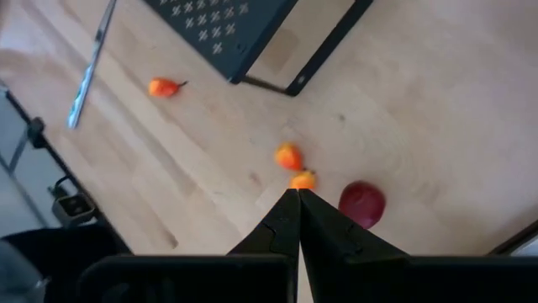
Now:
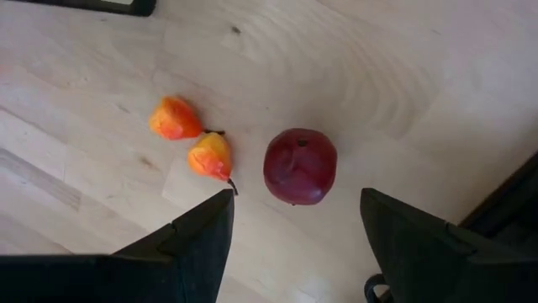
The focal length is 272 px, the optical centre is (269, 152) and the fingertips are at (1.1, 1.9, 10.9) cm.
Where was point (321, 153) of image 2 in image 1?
[377, 200]
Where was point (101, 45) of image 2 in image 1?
[257, 102]
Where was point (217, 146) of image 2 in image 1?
[311, 179]
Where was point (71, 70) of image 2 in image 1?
[231, 110]
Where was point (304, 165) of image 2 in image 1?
[366, 204]
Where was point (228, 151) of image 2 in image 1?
[314, 184]
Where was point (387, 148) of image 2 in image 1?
[417, 210]
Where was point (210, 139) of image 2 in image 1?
[308, 173]
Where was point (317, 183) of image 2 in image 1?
[370, 216]
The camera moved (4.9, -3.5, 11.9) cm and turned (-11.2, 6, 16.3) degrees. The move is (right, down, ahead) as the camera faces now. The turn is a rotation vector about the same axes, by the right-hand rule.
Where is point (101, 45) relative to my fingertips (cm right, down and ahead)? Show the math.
In image 1: (257, 102)
Lens distortion: small
Without the rotation = (257, 102) rotated by (11.2, -6, -16.3) degrees = (205, 54)
Shift in x = 205 - 101 = 104 px
Pixels from centre = 205 - 269 = -64 px
Depth = (focal length × move right - pixels from centre × move ahead) / shift = (272 × 4.9 - (-64) × 11.9) / 104 = (1332.8 - (-761.6)) / 104 = 2094.4 / 104 = 20.1 cm
Right of the camera ≈ -12.7 cm
Down from the camera ≈ -8.1 cm
From the fingertips = (right, down, depth) - fingertips = (-12.7, -8.1, 20.1) - (1.1, 1.9, 10.9) = (-13.8, -10.0, 9.2) cm
Between the fingers? no
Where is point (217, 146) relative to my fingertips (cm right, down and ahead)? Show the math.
In image 1: (311, 179)
Lens distortion: small
Without the rotation = (311, 179) rotated by (11.2, -6, -16.3) degrees = (281, 118)
Shift in x = 281 - 217 = 64 px
Pixels from centre = 281 - 269 = 12 px
Depth = (focal length × move right - pixels from centre × move ahead) / shift = (272 × 4.9 - 12 × 11.9) / 64 = (1332.8 - 142.8) / 64 = 1190 / 64 = 18.6 cm
Right of the camera = (x - centre x) × depth / focal length = (217 - 269) × 18.6 / 272 = -3.6 cm
Down from the camera = (y - centre y) × depth / focal length = (146 - 152) × 18.6 / 272 = -0.4 cm
From the fingertips = (right, down, depth) - fingertips = (-3.6, -0.4, 18.6) - (1.1, 1.9, 10.9) = (-4.7, -2.3, 7.7) cm
Between the fingers? no
